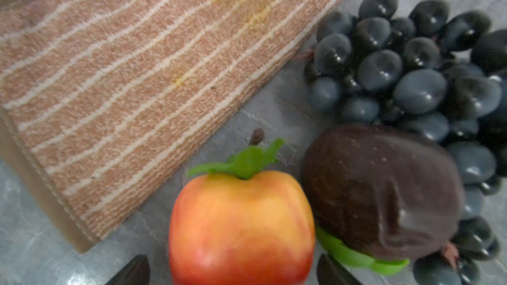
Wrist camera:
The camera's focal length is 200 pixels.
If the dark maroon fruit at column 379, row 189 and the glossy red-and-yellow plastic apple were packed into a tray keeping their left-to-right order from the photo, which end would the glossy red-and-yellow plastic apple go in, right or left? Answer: left
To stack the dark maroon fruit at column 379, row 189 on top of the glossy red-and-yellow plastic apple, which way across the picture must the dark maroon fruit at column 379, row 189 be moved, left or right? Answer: left
